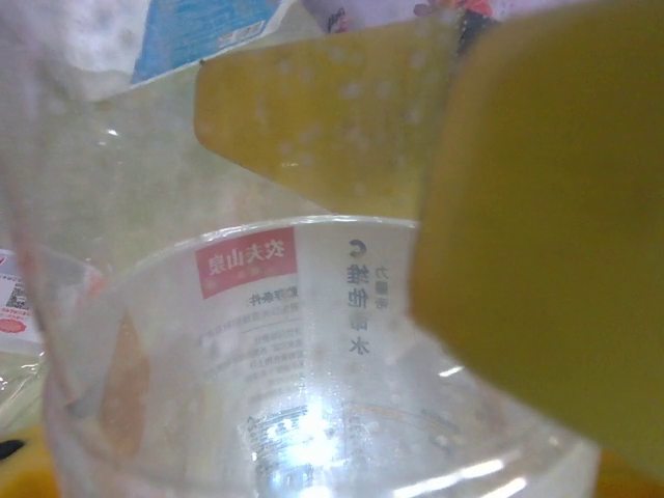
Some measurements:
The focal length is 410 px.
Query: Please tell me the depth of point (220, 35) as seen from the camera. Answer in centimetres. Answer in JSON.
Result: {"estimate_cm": 39.3}
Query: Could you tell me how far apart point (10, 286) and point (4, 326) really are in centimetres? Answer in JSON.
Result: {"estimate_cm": 2.2}
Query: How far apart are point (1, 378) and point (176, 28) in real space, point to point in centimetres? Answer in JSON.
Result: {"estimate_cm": 28.7}
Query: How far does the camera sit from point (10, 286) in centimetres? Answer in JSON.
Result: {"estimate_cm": 22.9}
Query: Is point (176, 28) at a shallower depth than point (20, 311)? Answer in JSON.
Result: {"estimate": false}
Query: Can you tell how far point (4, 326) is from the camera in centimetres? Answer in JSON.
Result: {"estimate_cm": 22.1}
